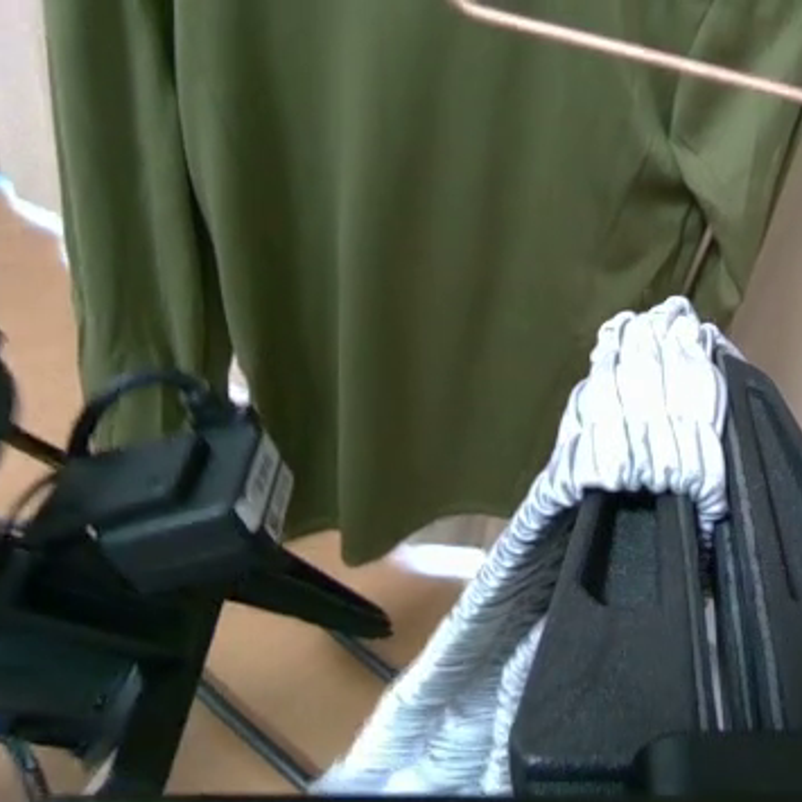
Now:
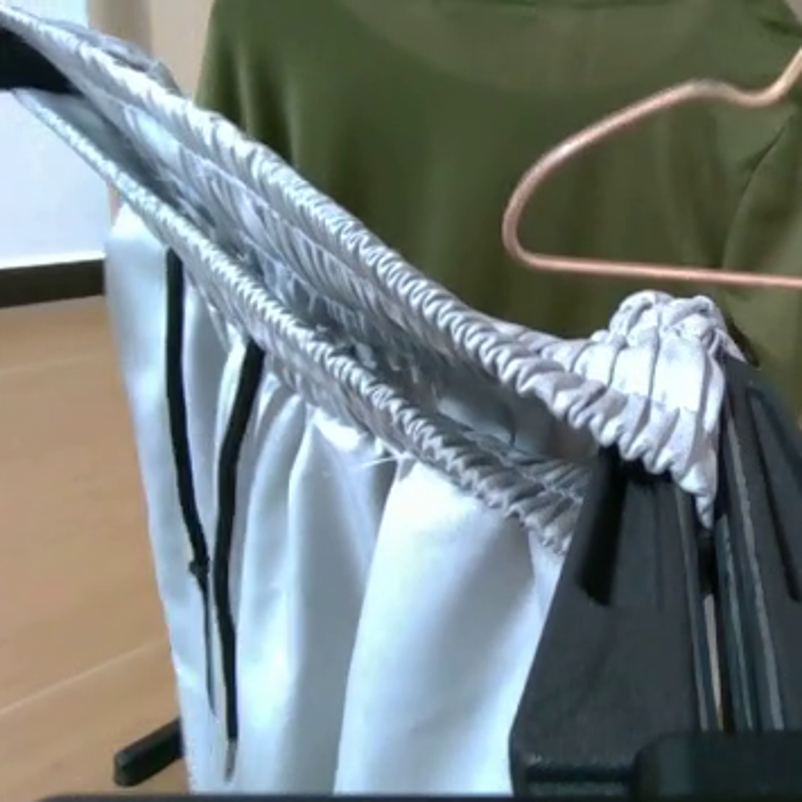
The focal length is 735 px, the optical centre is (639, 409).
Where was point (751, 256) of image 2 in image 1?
[702, 103]
